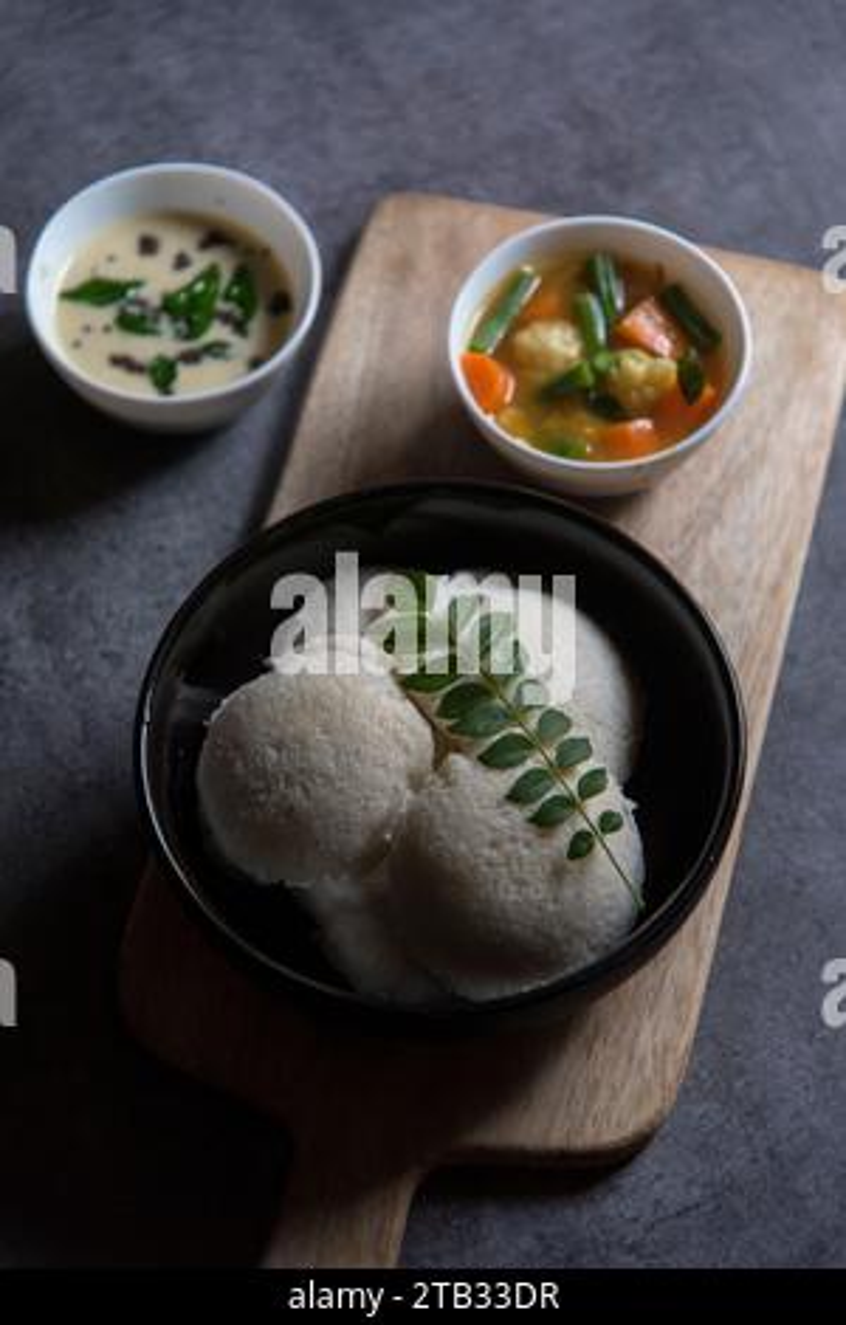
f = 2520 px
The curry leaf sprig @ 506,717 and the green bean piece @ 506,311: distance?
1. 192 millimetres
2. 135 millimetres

1

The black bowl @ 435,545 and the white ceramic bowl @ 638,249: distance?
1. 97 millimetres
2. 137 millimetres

2

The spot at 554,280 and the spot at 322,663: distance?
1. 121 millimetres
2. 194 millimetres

2

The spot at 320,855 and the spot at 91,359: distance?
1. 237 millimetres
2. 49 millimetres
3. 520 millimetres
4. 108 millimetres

1

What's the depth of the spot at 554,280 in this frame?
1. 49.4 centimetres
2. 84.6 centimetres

2

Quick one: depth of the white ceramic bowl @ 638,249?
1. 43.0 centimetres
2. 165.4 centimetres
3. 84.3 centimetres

3

